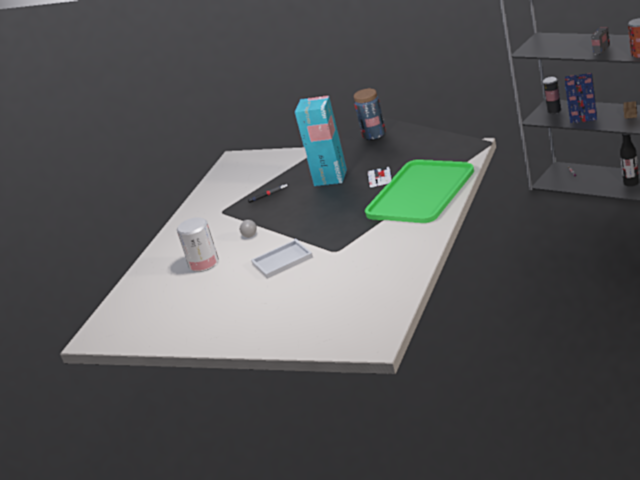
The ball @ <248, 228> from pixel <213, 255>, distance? 0.12 metres
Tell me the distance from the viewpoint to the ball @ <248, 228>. 2.83 metres
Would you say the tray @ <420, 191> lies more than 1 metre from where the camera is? Yes
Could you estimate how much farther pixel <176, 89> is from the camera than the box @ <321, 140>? 3.52 metres
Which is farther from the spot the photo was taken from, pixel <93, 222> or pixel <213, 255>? Pixel <93, 222>
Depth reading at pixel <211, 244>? 2.75 metres
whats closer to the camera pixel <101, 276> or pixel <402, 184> Pixel <402, 184>
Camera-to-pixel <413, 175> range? 2.93 metres
